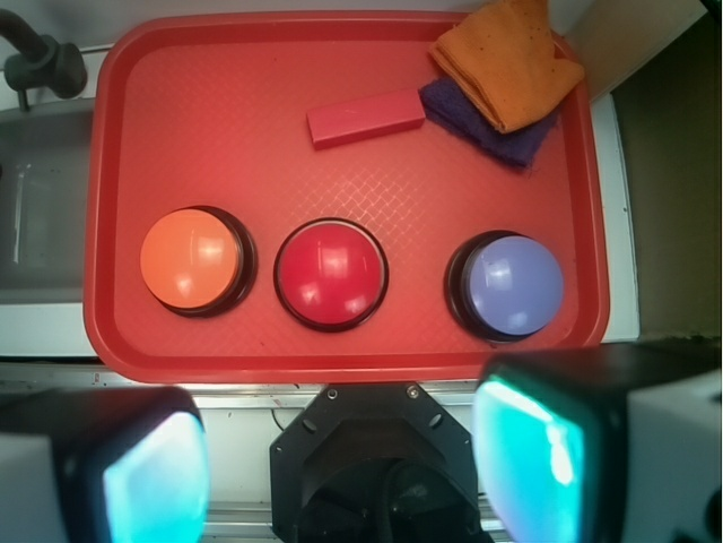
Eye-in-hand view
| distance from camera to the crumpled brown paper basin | Not visible |
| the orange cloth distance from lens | 27.8 centimeters |
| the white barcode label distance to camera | Not in this picture |
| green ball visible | No |
